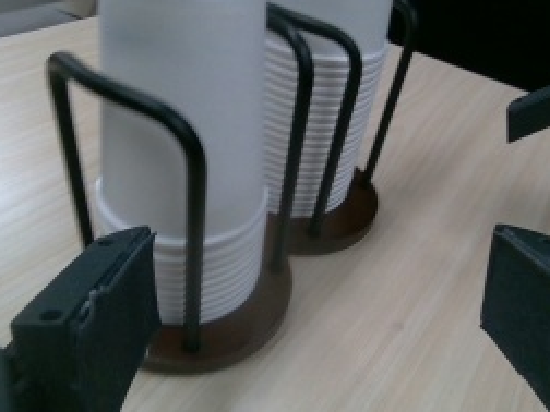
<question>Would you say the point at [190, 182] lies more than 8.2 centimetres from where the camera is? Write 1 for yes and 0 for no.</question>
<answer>1</answer>
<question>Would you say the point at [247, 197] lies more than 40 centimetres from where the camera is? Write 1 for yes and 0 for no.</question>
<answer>0</answer>
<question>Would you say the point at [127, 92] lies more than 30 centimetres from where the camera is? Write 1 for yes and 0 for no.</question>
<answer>0</answer>
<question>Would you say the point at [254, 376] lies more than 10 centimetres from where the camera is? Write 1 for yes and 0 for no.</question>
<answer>1</answer>
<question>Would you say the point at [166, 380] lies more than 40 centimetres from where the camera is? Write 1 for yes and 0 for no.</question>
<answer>0</answer>
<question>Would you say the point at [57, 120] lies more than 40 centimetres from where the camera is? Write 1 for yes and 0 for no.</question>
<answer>0</answer>
